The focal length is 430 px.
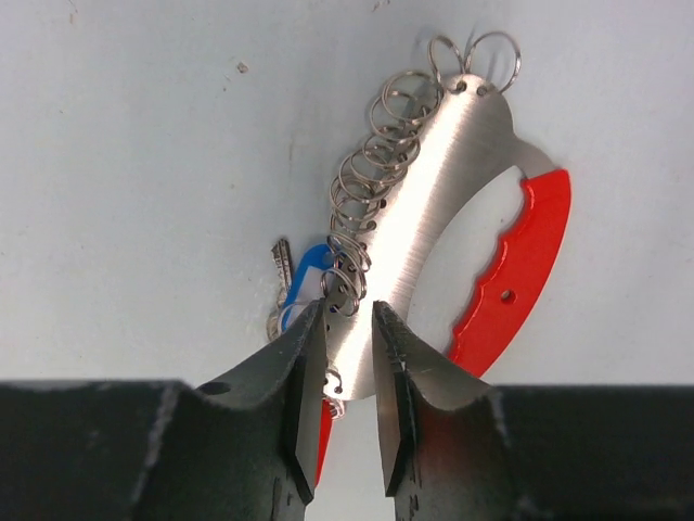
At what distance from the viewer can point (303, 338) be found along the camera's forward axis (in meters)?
0.107

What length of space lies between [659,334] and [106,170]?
26.1 cm

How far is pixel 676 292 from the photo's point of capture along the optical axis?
198 mm

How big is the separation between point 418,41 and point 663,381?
0.658ft

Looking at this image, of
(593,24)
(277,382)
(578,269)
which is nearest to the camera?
(277,382)

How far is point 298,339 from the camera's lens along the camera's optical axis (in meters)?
0.106

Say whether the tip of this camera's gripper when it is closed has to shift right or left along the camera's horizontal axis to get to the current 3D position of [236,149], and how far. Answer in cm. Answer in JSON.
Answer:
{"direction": "left", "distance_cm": 4.6}

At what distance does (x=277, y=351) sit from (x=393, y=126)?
0.111m

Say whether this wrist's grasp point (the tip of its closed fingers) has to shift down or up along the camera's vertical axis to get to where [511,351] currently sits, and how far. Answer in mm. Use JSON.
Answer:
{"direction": "down", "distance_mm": 25}

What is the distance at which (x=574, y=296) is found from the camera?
0.643 feet

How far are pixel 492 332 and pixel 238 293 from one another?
0.385ft

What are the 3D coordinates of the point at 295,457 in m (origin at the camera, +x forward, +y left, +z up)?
(0.070, 0.009, -0.032)

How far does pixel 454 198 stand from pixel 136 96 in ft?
0.444

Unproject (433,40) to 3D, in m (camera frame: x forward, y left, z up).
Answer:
(0.165, -0.032, 0.087)

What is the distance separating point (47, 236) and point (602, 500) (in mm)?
209

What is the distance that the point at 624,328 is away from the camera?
20.1 centimetres

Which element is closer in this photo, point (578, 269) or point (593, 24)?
point (593, 24)

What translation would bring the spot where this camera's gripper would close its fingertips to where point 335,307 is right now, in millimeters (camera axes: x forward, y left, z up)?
(37, 6, -3)

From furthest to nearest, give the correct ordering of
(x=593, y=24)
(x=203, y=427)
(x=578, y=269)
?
(x=578, y=269) → (x=593, y=24) → (x=203, y=427)

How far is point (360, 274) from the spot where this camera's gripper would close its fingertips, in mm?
36

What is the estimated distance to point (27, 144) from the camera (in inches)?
6.59

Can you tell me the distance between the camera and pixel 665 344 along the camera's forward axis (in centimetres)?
20.5

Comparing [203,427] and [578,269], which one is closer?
[203,427]

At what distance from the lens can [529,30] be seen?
0.167 metres

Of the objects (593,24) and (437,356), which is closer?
(437,356)

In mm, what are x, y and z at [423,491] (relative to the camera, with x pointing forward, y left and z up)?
(61, -10, -33)

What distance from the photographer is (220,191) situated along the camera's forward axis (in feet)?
0.577
